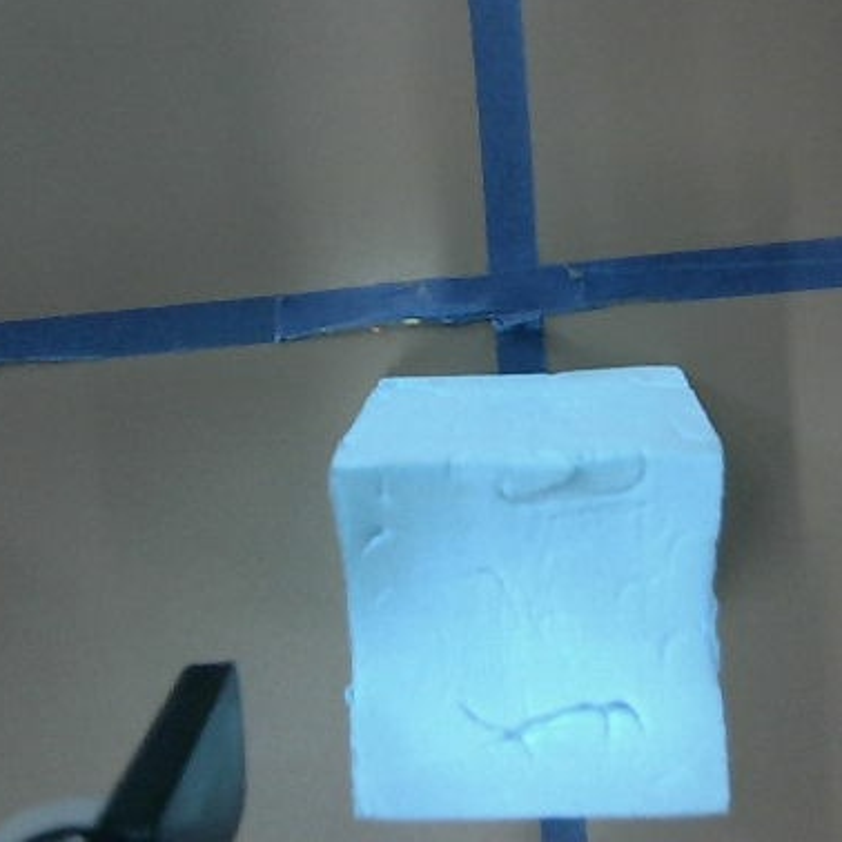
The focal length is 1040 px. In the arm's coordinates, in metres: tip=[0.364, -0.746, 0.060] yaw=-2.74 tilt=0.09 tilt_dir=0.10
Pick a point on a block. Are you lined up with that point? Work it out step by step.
Block: pixel (529, 517)
Going straight down, the gripper lands at: (548, 680)
Error right in the picture ~ -0.002 m
Error up in the picture ~ 0.027 m
Picture right, in the arm's axes = (cos(yaw), sin(yaw)) = (cos(-2.74), sin(-2.74)) = (-0.920, -0.391)
Picture up, in the arm's axes = (-sin(yaw), cos(yaw)) = (0.391, -0.920)
Move = error right * picture right + error up * picture up = -0.002 * (-0.920, -0.391) + 0.027 * (0.391, -0.920) = (0.012, -0.024) m
New position = tip + move = (0.364, -0.746) + (0.012, -0.024) = (0.376, -0.770) m
Length of the move = sqrt(0.012**2 + (-0.024)**2) = 0.027 m
Lined up (within 0.02 m)? 0.027 >= 0.02, so no
